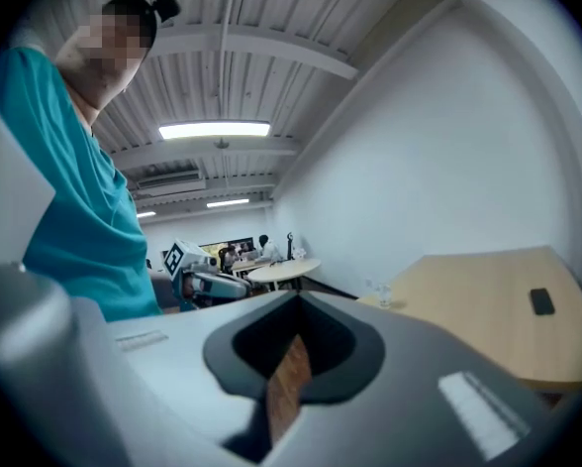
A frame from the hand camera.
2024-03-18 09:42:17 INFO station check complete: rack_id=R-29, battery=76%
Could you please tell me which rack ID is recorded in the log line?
R-29
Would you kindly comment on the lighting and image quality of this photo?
Indoor ceiling lighting, fisheye distortion, somewhat soft, dark corners
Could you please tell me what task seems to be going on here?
Possibly handling a brown, wood-like piece with a gripper
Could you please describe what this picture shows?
A wide-angle view from a gripper shows a person in a teal top on the left, a light wooden table with a dark phone-like object on the right, and a white-walled room with more tables and people in the background.
Check whether the distance from the camera to the point at (365, 118) is below 2.1 metres. (yes/no)
yes
Figure out whether the point at (380, 291) or the point at (259, 224) is nearer the camera.
the point at (380, 291)
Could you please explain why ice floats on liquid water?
Ice floats because it is less dense than liquid water.
